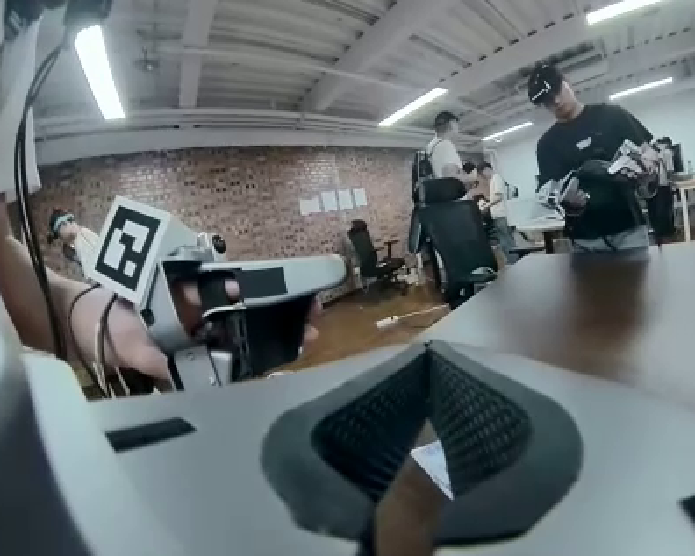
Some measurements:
Give the depth of point 365,67 relative to the camera. Answer: 2.2 m
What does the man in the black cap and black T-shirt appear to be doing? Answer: Handling a black item
Let me know the depth of point 439,53. Answer: 2.4 m
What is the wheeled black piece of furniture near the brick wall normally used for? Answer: Sitting
Tell me how far into the scene point 392,39 sits, measured from the camera. Answer: 1.7 m
Depth to the spot at 434,460, please. Answer: 0.3 m
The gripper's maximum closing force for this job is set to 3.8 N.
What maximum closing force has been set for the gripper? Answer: 3.8 N
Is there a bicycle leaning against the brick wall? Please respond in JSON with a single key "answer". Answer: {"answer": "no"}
